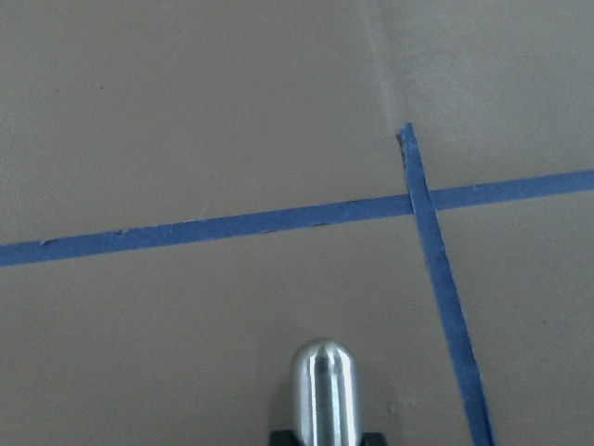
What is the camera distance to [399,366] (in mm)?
174

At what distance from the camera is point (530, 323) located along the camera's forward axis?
180 millimetres

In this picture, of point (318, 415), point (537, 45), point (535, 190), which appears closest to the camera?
point (318, 415)

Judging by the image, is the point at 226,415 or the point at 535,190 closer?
the point at 226,415

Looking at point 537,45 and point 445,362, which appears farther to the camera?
point 537,45

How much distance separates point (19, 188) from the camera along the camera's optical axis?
19.8 cm

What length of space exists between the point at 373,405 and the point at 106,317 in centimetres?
11.4

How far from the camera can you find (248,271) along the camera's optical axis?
0.610 feet

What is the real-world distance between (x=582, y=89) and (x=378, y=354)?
0.174m

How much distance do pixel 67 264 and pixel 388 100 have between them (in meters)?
0.168

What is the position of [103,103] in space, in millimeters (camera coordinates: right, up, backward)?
(-96, 60, -214)

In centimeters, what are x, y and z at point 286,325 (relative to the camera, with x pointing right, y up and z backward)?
(-0.5, -4.1, -17.9)

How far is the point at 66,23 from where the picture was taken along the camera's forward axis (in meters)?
0.230

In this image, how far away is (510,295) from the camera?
18.4 centimetres

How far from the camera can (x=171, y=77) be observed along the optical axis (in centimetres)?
21.9

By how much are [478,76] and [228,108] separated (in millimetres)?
129

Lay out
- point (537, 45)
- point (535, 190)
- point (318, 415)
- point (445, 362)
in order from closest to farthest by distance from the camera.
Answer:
point (318, 415), point (445, 362), point (535, 190), point (537, 45)

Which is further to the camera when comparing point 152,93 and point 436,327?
point 152,93

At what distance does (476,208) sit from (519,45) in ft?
0.332

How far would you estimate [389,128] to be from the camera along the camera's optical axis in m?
0.212

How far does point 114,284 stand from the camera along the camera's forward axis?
0.601 feet

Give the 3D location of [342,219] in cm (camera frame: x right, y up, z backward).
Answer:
(2.0, 0.3, -19.5)

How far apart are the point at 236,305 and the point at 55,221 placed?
0.090 meters
